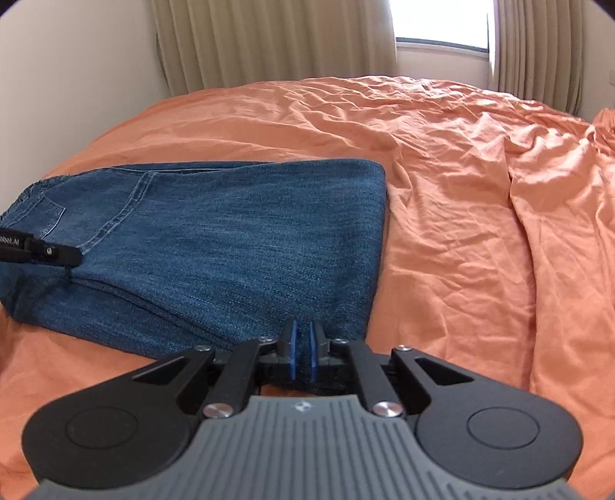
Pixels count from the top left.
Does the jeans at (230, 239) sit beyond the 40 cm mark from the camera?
No

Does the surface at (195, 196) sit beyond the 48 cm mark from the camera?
No

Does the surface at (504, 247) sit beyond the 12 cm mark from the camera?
Yes

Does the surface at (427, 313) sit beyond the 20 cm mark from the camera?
No

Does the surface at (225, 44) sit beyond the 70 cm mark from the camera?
Yes

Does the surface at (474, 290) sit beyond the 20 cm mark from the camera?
No

